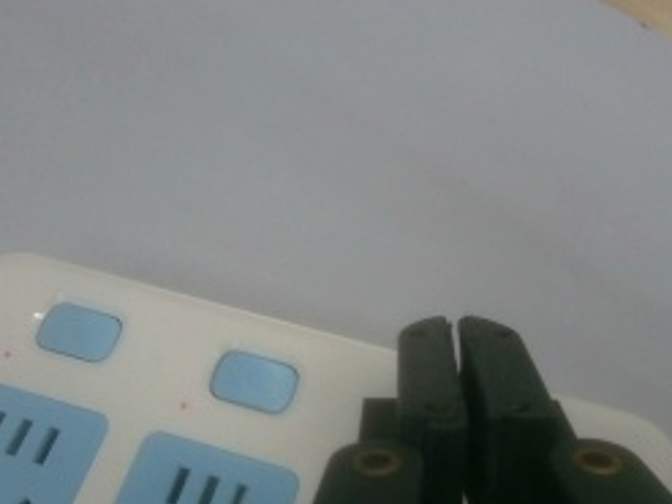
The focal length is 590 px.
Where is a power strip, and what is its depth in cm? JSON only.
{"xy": [115, 415], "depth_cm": 12.4}
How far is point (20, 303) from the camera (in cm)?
13.5
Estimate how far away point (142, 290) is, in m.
0.137
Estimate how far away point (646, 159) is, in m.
0.192
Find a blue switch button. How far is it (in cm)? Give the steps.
Position in the image: (80, 333)
Endpoints: (73, 354), (85, 310)
Apparent size = √((85 − 73)² + (354 − 310)²) = 46 px
True size ≈ 1.0 cm
Distance from the camera = focal length × true size ÷ apparent size = 590 × 1.0 ÷ 46 = 12.8 cm
